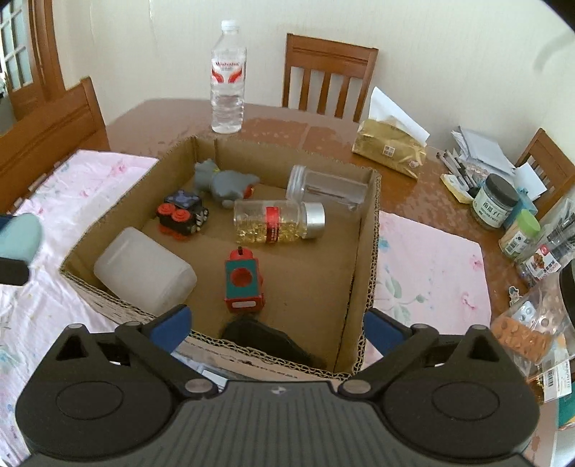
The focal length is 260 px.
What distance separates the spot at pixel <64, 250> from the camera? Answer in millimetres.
271 mm
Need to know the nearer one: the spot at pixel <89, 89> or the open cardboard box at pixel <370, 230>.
The open cardboard box at pixel <370, 230>
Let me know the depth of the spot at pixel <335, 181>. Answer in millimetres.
295 mm
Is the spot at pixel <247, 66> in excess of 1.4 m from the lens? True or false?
False
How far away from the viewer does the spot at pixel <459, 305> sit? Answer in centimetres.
26.6 cm
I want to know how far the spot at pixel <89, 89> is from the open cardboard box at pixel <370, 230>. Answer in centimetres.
68.9 cm
